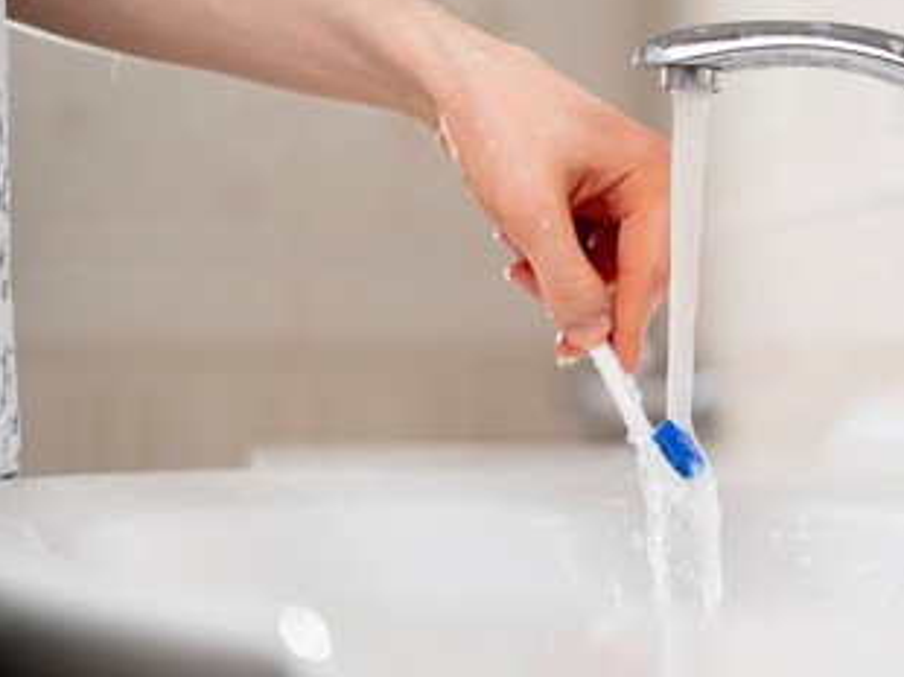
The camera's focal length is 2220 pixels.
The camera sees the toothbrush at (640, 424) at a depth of 83.2 cm.
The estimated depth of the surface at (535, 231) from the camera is 85.7 cm.
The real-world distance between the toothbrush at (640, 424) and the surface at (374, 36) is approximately 21.7 cm.
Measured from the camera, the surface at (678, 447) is 81.1 cm away.
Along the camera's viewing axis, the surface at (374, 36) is 92.9 cm out.
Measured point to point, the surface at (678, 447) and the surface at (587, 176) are 14.0 cm apart.
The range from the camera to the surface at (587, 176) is 89.6 cm.
